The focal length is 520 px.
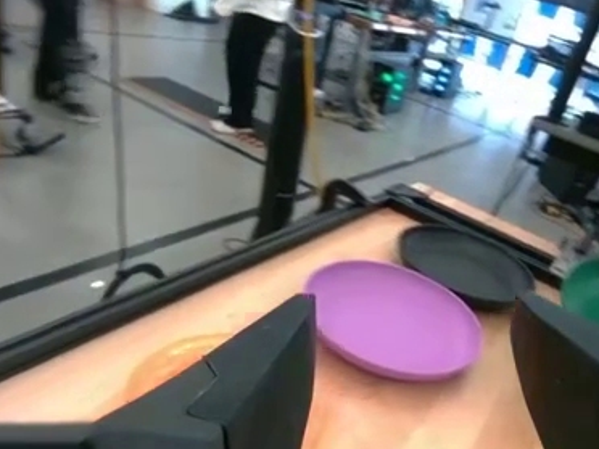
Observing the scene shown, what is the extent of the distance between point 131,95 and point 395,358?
12.549 feet

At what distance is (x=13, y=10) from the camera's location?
433.2 cm

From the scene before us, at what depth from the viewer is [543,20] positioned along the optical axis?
176.59 inches

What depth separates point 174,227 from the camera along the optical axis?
2.41 metres

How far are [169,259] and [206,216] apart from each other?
43.2 centimetres

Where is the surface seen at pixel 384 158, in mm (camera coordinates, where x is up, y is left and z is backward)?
(481, -625, -3777)

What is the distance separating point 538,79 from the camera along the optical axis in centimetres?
461.6

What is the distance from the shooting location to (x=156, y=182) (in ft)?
9.11

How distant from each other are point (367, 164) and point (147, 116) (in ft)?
4.93

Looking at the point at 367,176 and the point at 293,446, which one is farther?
the point at 367,176

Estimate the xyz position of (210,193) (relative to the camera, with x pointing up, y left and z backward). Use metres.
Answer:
(0.157, 0.451, -2.784)

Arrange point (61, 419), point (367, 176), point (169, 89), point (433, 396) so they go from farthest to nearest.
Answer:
point (169, 89) → point (367, 176) → point (433, 396) → point (61, 419)

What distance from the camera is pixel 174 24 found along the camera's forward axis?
6.19m

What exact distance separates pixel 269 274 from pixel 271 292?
0.04 m

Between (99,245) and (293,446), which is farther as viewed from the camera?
(99,245)

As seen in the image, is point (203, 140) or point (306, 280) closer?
point (306, 280)

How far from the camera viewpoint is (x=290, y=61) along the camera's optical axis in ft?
5.80

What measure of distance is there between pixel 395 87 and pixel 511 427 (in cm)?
472.3

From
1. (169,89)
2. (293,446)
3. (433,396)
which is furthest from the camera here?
(169,89)

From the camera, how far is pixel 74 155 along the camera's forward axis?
2.88m

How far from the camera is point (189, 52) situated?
543.1 cm

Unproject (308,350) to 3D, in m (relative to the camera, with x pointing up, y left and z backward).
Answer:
(-0.023, -0.002, -0.096)

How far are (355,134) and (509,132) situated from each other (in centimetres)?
189.5
